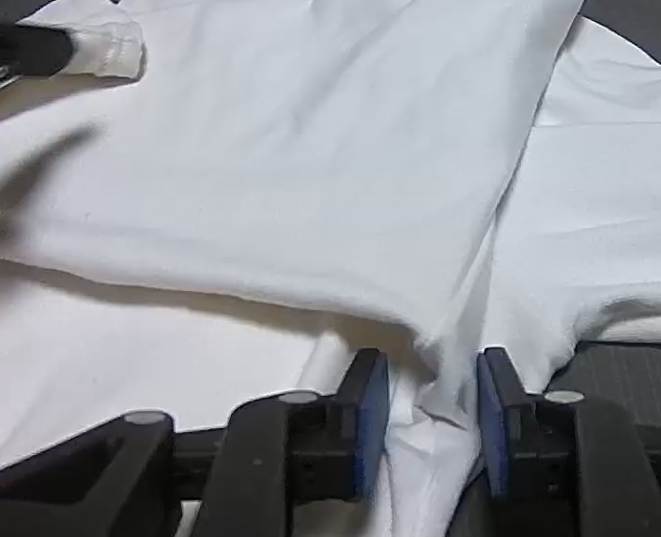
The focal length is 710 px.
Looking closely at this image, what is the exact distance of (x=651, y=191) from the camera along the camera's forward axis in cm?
17.5

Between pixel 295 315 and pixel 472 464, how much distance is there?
4.7 centimetres

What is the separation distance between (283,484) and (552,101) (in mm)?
167

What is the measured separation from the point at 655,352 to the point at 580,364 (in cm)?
2.0

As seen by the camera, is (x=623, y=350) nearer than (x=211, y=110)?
Yes

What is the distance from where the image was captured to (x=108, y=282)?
161 mm

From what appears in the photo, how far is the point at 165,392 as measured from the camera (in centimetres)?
14.2

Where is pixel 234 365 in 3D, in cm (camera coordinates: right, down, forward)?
(-2.0, 2.0, 14.3)

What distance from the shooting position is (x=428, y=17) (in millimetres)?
216

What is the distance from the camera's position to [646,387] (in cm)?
15.2

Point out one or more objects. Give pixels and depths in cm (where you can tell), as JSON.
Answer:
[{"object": "cuff", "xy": [112, 44]}, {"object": "white garment", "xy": [325, 111], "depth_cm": 20.7}]

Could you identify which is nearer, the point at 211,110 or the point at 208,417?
the point at 208,417

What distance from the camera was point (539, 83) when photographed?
200 mm

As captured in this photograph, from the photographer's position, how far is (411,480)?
121 mm

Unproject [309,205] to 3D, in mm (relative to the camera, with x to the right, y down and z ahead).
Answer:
(-5, -16, 182)

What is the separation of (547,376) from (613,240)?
1.56 inches

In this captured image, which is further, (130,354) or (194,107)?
(194,107)

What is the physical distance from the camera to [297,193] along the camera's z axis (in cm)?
18.7
